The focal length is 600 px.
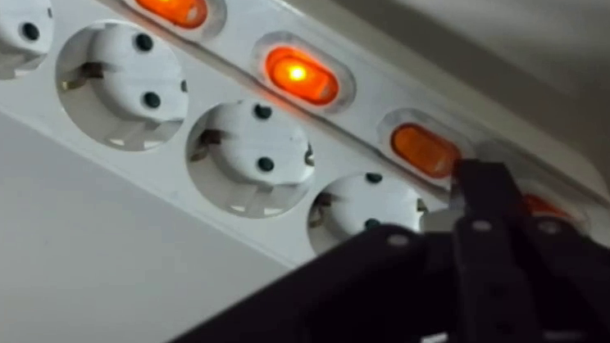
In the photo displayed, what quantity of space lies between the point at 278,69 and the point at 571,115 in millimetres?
101

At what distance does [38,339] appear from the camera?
0.954 feet

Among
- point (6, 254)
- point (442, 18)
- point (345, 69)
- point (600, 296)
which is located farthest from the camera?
point (6, 254)

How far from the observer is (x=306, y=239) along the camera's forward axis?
20.0 cm

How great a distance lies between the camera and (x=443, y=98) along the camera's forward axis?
6.50 inches

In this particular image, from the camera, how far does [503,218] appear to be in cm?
13.1

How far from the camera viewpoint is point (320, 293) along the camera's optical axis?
0.104 meters

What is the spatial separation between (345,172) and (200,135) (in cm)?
4.9

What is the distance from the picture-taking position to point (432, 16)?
0.618 feet

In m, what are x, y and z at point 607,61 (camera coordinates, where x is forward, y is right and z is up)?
(0.184, 0.098, 0.036)

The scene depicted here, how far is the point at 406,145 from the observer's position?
0.176 meters

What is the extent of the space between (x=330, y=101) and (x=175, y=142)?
52 millimetres

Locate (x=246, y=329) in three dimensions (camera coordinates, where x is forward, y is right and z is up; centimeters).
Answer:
(9.7, -0.9, -2.5)

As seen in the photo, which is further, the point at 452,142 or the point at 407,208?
the point at 407,208

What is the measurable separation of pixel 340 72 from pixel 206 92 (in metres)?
0.041

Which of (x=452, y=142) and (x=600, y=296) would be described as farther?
(x=452, y=142)

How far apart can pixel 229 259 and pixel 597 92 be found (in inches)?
6.07

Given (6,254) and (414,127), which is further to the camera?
(6,254)

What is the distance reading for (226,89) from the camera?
0.178 meters

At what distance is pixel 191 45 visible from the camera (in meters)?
0.176

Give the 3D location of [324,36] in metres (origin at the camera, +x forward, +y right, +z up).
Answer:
(0.164, 0.005, 0.037)

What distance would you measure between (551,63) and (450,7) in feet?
0.126

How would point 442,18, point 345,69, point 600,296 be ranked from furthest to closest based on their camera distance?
point 442,18 → point 345,69 → point 600,296
